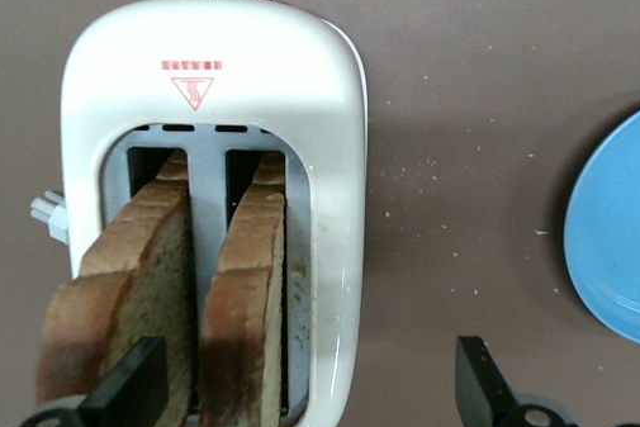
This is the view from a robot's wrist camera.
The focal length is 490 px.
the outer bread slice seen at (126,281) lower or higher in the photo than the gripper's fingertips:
higher
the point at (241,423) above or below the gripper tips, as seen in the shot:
below
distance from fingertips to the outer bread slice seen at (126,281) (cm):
6.5
